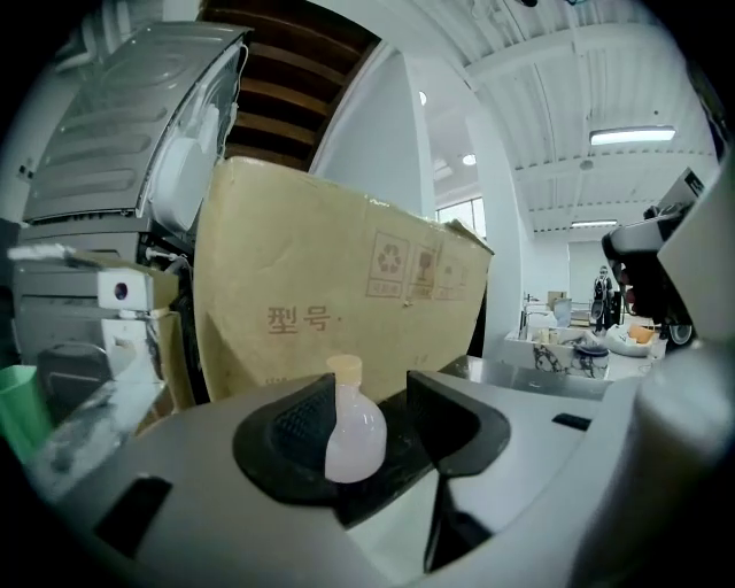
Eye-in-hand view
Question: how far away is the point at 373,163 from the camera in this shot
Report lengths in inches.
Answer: ~33.0 in

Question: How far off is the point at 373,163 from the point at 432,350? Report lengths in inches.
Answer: ~39.0 in

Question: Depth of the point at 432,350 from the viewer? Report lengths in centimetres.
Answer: ~29.1 cm

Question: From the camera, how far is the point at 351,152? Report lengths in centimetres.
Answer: ~103.0 cm

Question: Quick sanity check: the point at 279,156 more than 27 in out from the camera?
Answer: yes

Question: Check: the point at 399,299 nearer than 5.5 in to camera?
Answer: no

